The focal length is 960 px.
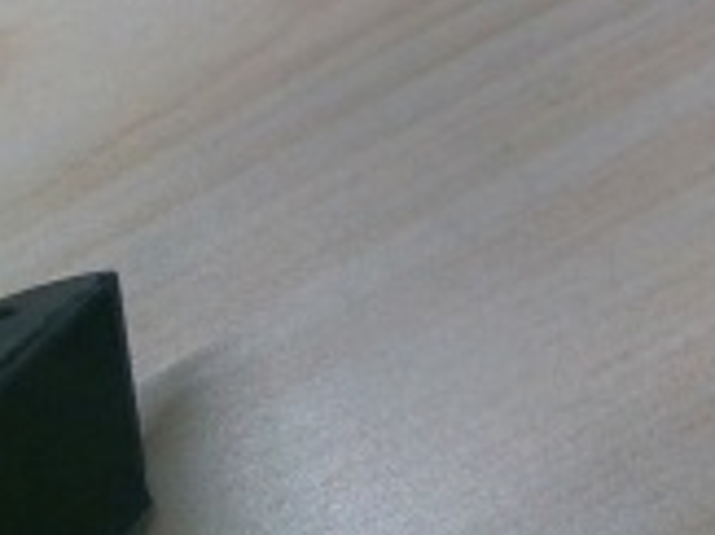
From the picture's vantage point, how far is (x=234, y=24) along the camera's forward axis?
0.524ft

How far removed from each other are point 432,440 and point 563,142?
1.96 inches

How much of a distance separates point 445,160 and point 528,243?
0.74 inches

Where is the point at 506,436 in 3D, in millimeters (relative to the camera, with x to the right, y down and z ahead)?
(20, 22, 125)

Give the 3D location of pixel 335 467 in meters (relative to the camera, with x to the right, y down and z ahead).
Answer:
(-0.002, 0.026, 0.127)

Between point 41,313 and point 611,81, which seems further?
point 611,81

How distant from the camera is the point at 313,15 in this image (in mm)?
159

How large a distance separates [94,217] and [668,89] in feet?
0.293

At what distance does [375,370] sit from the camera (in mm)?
131

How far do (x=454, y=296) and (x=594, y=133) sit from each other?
3.4 cm

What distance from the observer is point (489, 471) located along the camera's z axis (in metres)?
0.123

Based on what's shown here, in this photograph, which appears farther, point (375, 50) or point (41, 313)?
point (375, 50)

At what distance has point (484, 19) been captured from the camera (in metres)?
0.154

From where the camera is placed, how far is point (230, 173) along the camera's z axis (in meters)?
0.148

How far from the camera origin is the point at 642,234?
134 millimetres

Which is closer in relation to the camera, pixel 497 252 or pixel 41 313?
pixel 41 313

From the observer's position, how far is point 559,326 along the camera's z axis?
0.130 meters

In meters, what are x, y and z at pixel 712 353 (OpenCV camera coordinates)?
(0.049, 0.012, 0.125)

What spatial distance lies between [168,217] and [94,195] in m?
0.012

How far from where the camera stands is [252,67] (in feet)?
0.510

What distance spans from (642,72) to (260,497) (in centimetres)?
8.5
